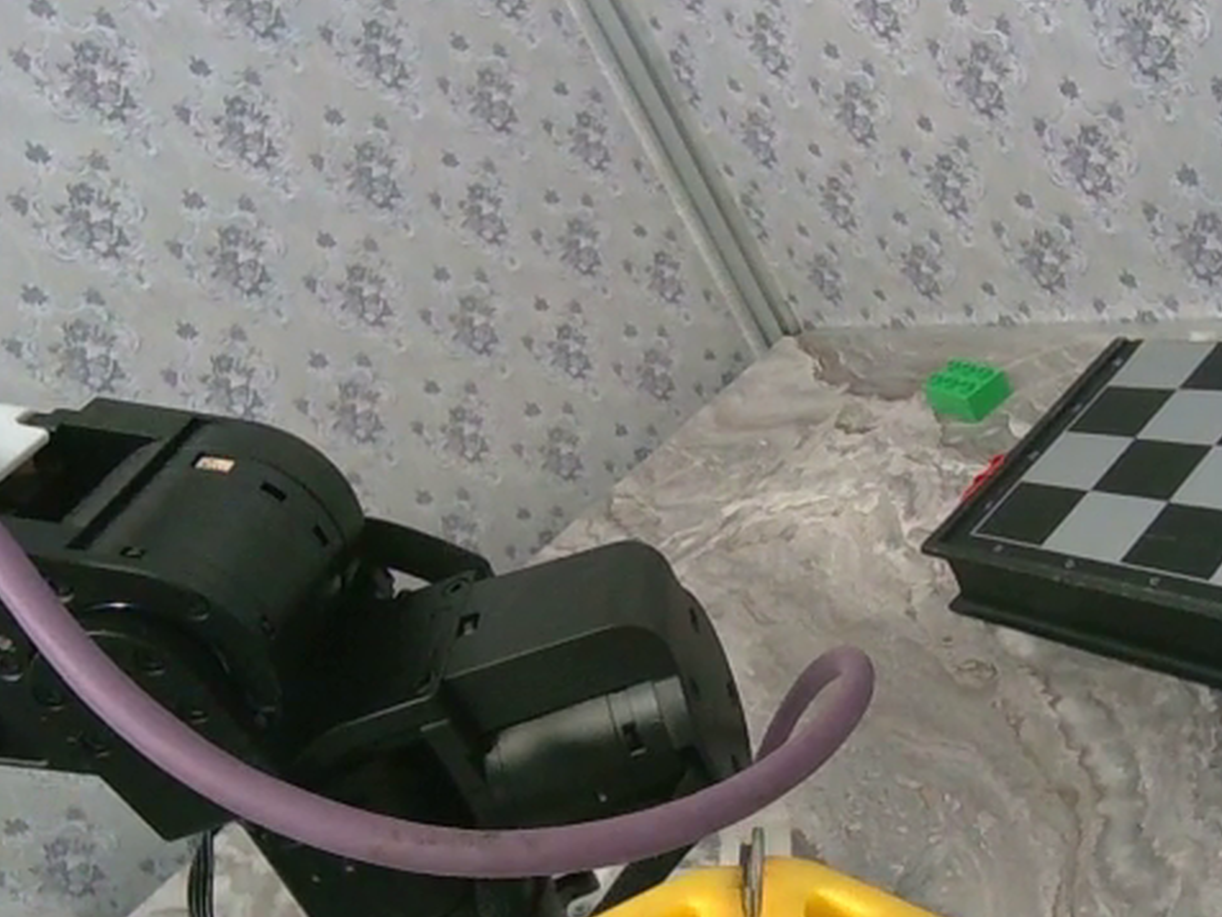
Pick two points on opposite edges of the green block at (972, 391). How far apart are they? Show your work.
Physical size ≈ 5.2 cm
Edges: (926, 382), (1004, 398)
Size in pixels = √((1004 - 926)² + (398 - 382)²) = 80 px
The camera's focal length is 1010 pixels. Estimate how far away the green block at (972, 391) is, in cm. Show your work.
Depth = focal length · physical size / size in pixels = 1010 · 5.2 / 80 = 65.7 cm
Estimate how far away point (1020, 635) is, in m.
0.47
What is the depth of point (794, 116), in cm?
76.8
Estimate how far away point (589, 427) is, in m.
0.87
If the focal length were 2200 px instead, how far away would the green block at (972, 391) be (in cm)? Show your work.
Depth = focal length · physical size / size in pixels = 2200 · 5.2 / 80 = 143.0 cm
